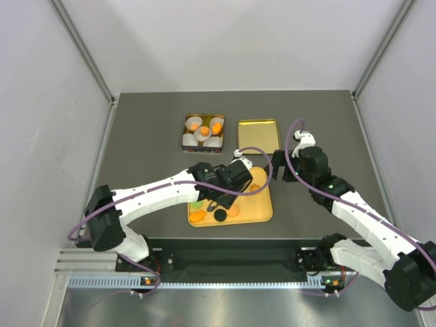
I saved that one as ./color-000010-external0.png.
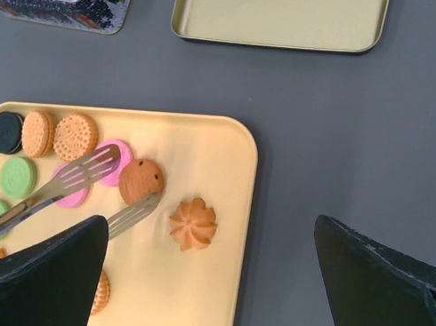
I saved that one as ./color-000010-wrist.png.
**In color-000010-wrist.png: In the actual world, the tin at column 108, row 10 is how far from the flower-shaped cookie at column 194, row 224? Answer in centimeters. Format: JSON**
{"value_cm": 21.5}

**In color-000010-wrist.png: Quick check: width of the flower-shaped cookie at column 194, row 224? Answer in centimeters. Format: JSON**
{"value_cm": 3.9}

